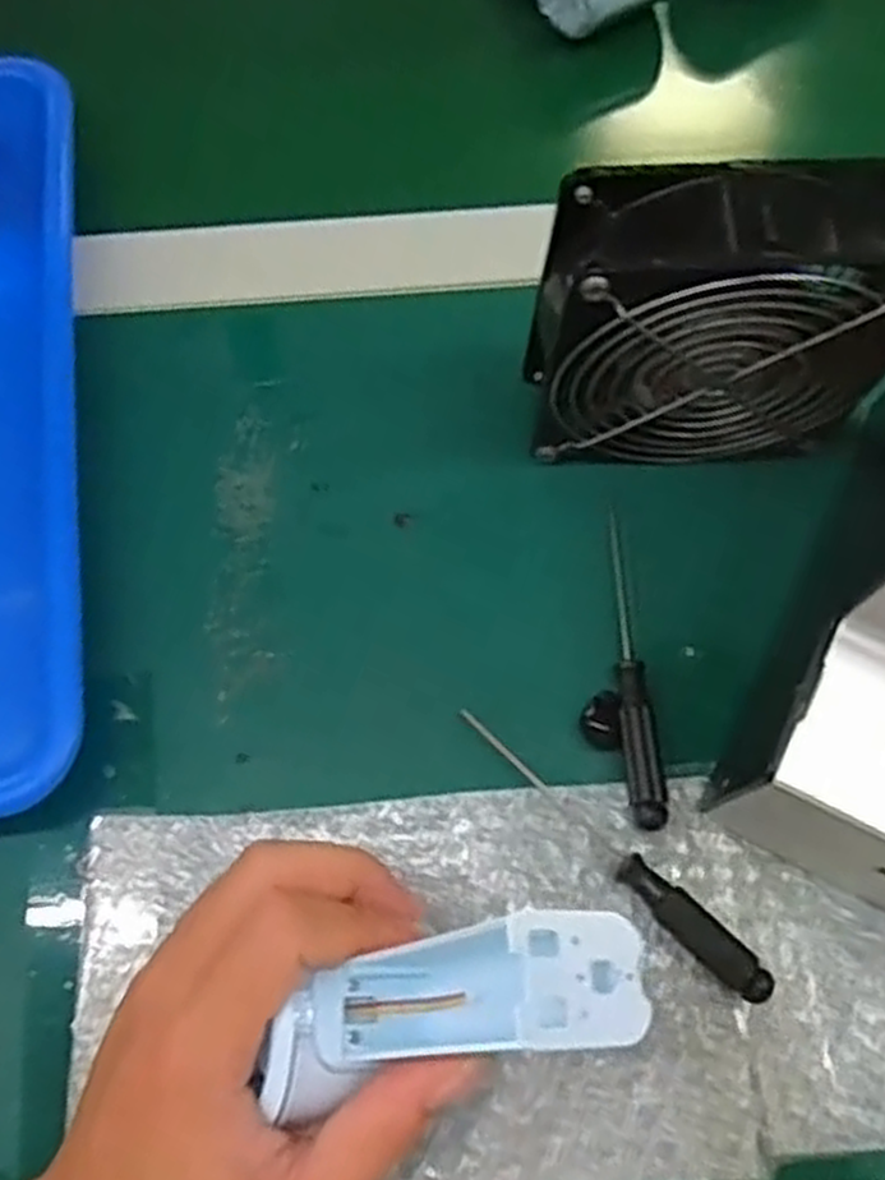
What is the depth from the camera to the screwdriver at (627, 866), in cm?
34.4
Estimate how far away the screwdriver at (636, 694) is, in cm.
36.9
